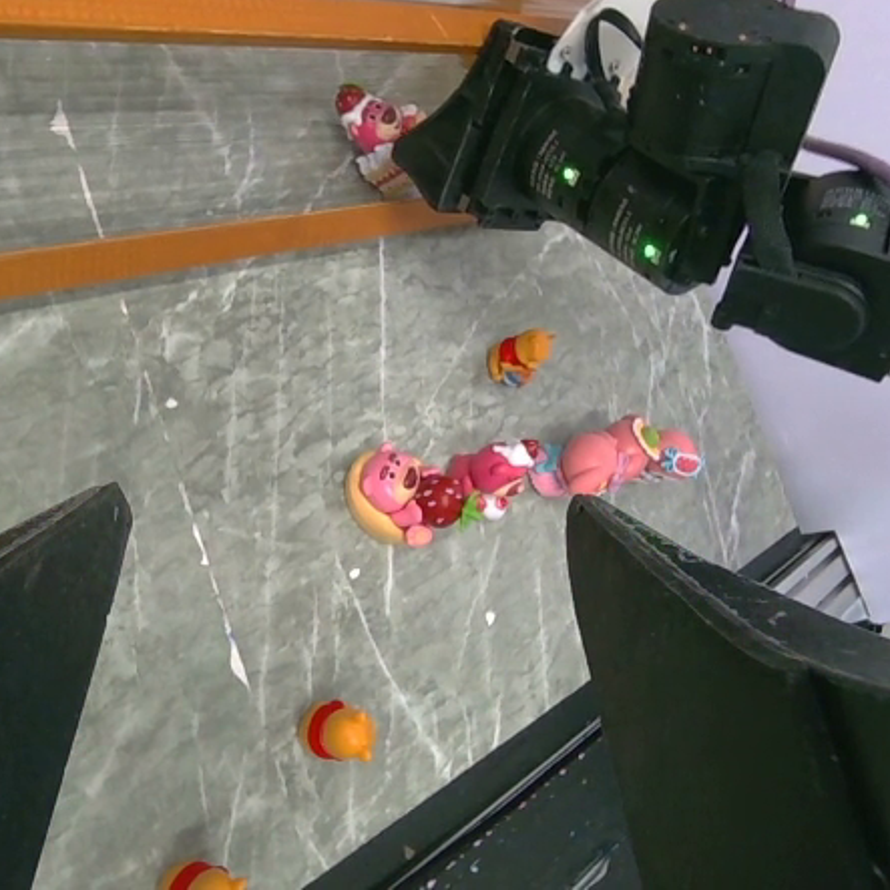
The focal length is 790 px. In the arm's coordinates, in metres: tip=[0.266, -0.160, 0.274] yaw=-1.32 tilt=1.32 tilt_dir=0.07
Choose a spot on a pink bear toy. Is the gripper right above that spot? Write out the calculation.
Pink bear toy: pixel (597, 463)
Going straight down, the gripper lands at: (21, 626)
Gap right in the picture ≈ 0.334 m
Gap up in the picture ≈ 0.129 m
Picture right, in the arm's axes = (cos(yaw), sin(yaw)) = (cos(-1.32), sin(-1.32)) = (0.248, -0.969)
Picture up, in the arm's axes = (-sin(yaw), cos(yaw)) = (0.969, 0.248)
Move = gap right · picture right + gap up · picture up = 0.334 · (0.248, -0.969) + 0.129 · (0.969, 0.248) = (0.208, -0.292) m
Target = tip + move = (0.266, -0.160) + (0.208, -0.292) = (0.474, -0.452) m
Distance to move = √(0.208² + (-0.292)²) = 0.359 m
Lined up (within 0.02 m)? 0.359 ≥ 0.02, so no
